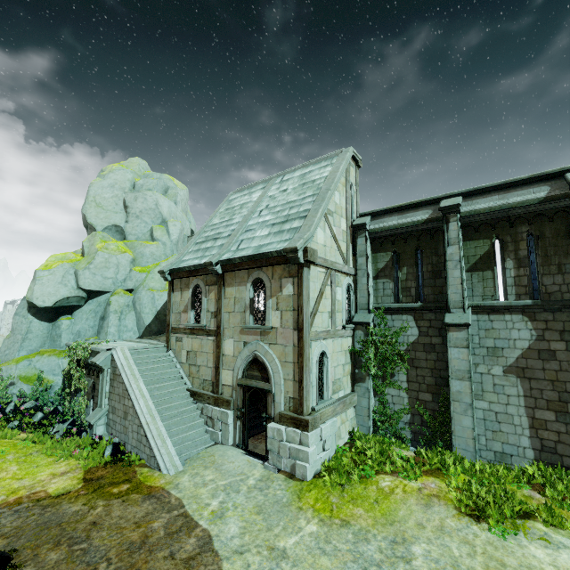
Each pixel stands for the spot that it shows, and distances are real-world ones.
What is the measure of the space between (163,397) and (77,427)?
504 centimetres

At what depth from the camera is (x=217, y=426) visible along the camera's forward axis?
37.7ft

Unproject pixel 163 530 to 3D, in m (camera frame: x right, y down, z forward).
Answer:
(-3.00, 6.05, 7.03)

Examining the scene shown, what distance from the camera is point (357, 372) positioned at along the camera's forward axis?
1259cm

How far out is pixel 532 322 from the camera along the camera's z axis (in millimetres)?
9805

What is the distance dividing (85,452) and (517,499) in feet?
45.3

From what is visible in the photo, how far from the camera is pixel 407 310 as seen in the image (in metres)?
12.2

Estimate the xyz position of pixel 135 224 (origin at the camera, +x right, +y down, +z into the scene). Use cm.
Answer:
(-1174, -473, 2244)

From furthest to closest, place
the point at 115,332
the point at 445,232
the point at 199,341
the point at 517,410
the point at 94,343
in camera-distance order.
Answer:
the point at 115,332
the point at 94,343
the point at 199,341
the point at 445,232
the point at 517,410

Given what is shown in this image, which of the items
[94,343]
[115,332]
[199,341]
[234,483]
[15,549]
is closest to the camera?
[15,549]

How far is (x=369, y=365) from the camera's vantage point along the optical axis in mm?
12023

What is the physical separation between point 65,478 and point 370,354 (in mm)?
11672

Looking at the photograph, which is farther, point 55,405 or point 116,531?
point 55,405

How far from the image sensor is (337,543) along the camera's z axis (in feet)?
21.7

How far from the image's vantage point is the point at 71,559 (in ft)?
20.3

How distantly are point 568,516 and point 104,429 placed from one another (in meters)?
15.7

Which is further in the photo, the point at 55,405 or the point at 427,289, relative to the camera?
the point at 55,405

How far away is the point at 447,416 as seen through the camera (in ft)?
34.8

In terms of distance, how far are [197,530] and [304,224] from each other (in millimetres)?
9641

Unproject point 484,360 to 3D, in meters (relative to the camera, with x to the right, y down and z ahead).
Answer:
(7.30, 2.75, 10.40)

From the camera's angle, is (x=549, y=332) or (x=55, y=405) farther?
(x=55, y=405)

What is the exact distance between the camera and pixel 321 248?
11367 millimetres

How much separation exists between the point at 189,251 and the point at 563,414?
54.2 ft
